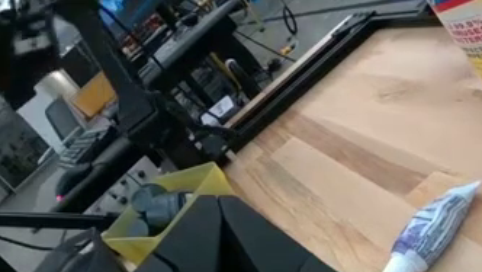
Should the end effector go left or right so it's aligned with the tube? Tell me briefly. Right, as far as I can tell.
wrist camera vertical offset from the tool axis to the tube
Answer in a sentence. Move 12.2 cm down.
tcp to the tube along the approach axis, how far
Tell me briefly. 18.3 cm in the pointing direction.
